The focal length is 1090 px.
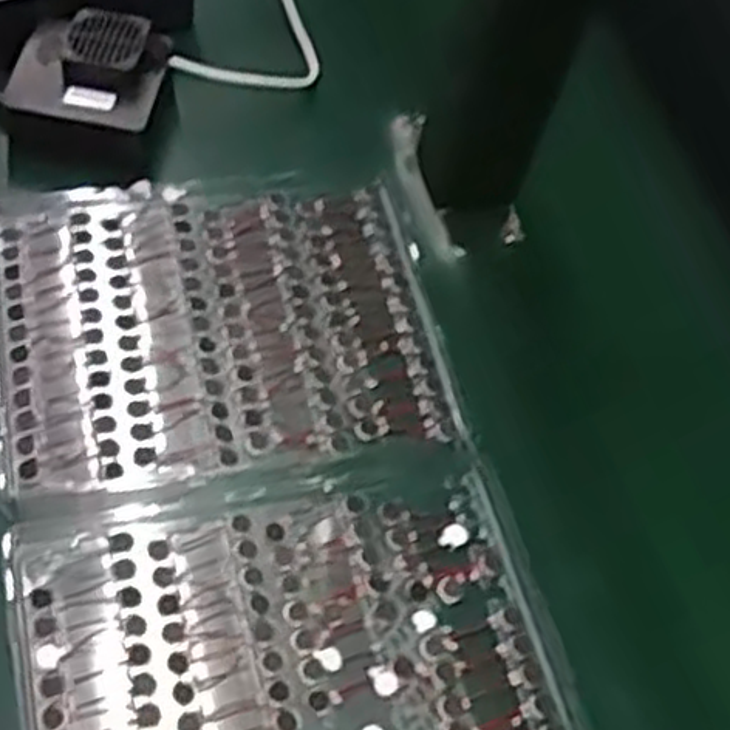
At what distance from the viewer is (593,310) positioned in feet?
1.933

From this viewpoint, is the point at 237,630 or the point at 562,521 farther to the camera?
the point at 562,521

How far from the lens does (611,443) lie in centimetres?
61.5

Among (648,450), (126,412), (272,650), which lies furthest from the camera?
(648,450)

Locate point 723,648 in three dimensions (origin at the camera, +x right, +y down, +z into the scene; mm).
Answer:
(194, 156, 640)

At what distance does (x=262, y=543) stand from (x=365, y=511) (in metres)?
0.047

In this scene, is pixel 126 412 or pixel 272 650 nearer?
pixel 272 650

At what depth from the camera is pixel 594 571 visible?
63.0 centimetres

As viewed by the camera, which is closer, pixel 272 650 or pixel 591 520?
pixel 272 650

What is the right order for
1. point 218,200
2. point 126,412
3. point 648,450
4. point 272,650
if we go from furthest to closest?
point 648,450 > point 218,200 > point 126,412 > point 272,650

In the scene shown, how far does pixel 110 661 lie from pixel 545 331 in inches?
11.31

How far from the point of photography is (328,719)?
0.425m

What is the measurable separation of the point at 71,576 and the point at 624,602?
0.329 metres

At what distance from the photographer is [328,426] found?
1.623 ft

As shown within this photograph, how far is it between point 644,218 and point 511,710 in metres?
0.266

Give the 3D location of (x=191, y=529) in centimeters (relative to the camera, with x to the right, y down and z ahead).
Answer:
(-7.4, 6.9, 45.6)

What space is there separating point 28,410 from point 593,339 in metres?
0.297

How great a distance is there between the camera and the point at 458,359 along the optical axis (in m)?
0.585

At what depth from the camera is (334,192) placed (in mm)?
573

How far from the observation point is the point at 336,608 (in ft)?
1.470

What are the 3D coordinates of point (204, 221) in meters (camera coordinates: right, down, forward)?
(-0.082, -0.073, 0.546)

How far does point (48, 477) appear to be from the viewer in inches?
18.11

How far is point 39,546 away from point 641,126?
357 mm
